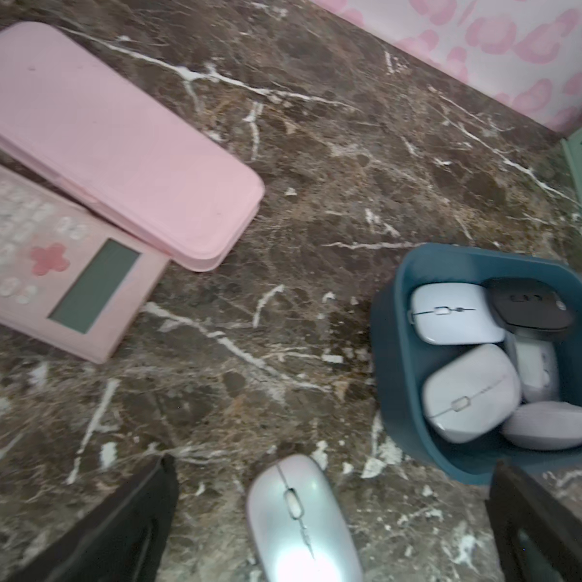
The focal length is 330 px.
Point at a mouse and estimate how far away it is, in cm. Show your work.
Position in the image: (301, 524)
Edges: (255, 547), (341, 512)
Span in the image = √((341 − 255)² + (547 − 512)²) = 93 px
Physical span ≈ 5.6 cm
Depth = focal length × physical span / span in the image = 330 × 5.6 / 93 = 19.9 cm
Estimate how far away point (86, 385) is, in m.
0.202
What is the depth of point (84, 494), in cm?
18.5
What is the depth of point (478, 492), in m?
0.282
